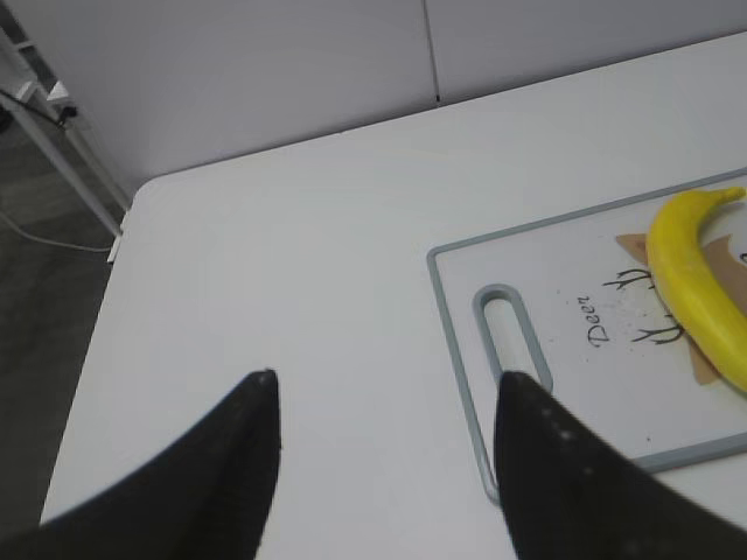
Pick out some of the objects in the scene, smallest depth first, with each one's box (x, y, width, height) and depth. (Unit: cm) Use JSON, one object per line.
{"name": "white cutting board", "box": [431, 194, 316, 269], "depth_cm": 39.3}
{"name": "yellow banana", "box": [647, 187, 100, 204], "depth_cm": 40.6}

